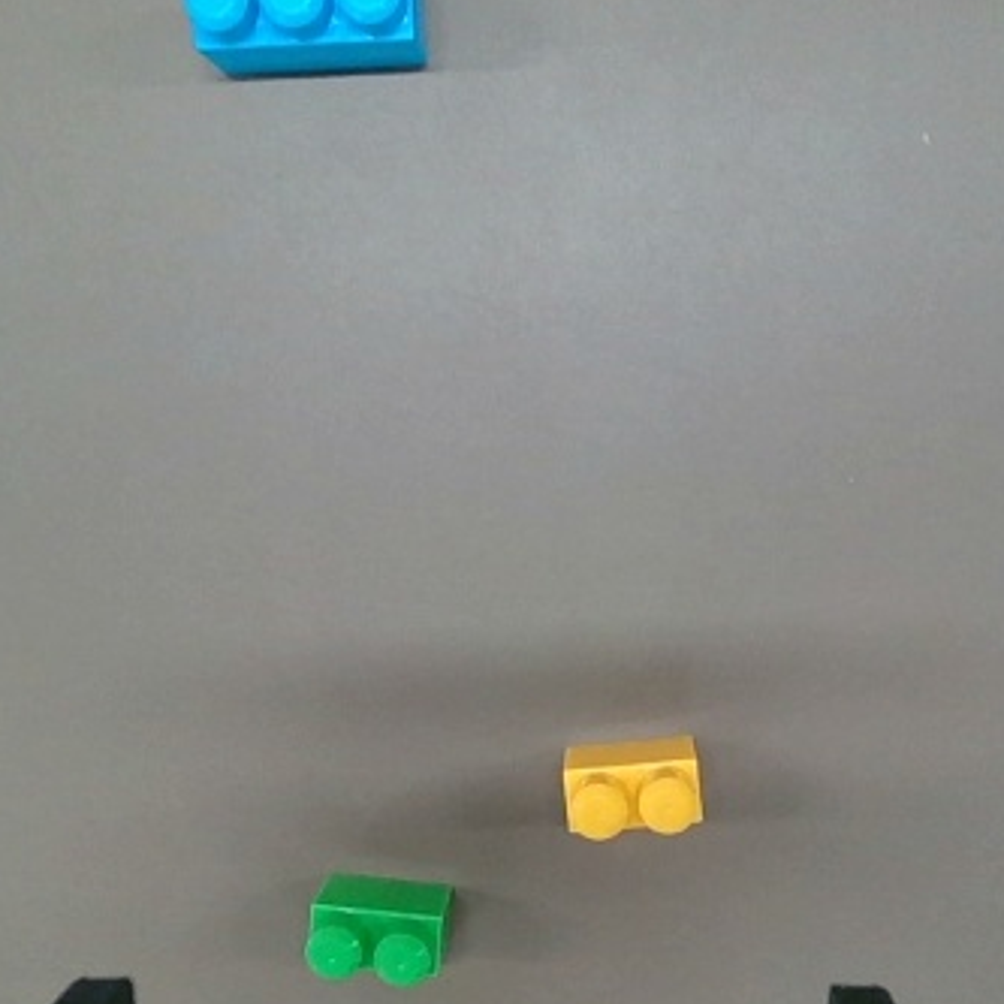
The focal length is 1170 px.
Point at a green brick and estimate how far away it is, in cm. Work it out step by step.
Pixel: (387, 924)
Edges: (311, 923), (446, 938)
Size in the image = sqrt((446 - 311)^2 + (938 - 923)^2) = 136 px
Actual size: about 6.2 cm
Depth = focal length * actual size / size in the image = 1170 * 6.2 / 136 = 53.3 cm
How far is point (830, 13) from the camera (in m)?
0.505
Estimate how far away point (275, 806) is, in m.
0.580
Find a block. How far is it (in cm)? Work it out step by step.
Pixel: (281, 19)
Edges: (192, 22), (424, 10)
Size in the image = sqrt((424 - 192)^2 + (22 - 10)^2) = 232 px
Actual size: about 9.5 cm
Depth = focal length * actual size / size in the image = 1170 * 9.5 / 232 = 47.9 cm
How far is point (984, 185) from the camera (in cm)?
51.7
